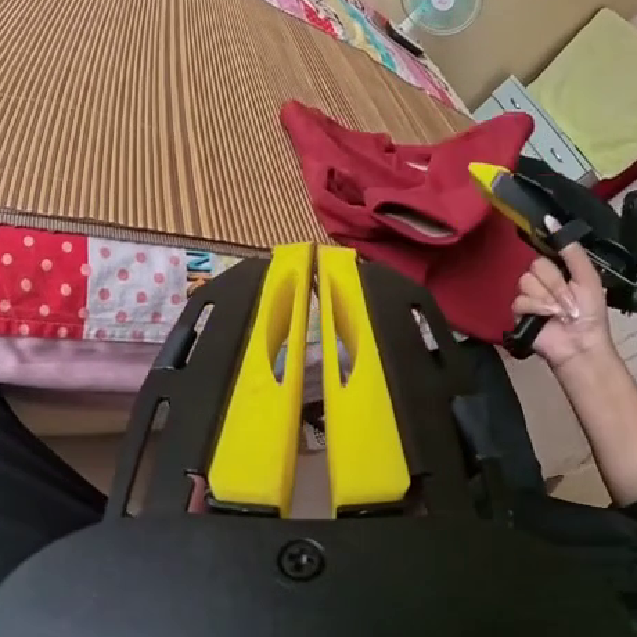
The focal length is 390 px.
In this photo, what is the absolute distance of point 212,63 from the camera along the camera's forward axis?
20.92 inches

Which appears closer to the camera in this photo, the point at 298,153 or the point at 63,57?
the point at 63,57

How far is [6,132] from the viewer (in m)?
0.27

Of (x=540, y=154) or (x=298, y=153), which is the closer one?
(x=298, y=153)

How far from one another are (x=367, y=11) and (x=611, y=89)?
1775 millimetres

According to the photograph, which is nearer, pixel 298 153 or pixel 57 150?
pixel 57 150

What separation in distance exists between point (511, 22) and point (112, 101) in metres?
2.69

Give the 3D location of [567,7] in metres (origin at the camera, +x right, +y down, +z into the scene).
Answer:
(1.729, -2.034, 1.772)

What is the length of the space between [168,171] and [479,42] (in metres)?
2.59

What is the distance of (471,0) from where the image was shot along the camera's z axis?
1.36 meters

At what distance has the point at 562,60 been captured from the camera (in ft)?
6.90

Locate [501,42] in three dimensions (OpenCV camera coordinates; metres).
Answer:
(1.251, -1.799, 2.013)

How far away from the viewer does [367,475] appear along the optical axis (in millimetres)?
69

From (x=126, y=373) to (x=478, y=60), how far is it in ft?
9.25

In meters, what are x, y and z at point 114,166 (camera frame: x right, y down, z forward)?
(-0.203, -0.143, 0.335)

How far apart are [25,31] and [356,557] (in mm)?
596

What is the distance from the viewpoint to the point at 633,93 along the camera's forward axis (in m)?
1.76

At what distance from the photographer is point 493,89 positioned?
2394mm

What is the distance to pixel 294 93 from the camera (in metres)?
0.66

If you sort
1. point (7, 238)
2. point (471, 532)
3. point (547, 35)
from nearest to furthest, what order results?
point (471, 532) → point (7, 238) → point (547, 35)

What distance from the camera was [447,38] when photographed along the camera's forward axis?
6.272 ft

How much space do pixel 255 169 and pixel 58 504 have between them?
16.50 inches

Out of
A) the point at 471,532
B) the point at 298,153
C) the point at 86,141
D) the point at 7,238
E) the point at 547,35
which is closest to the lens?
the point at 471,532
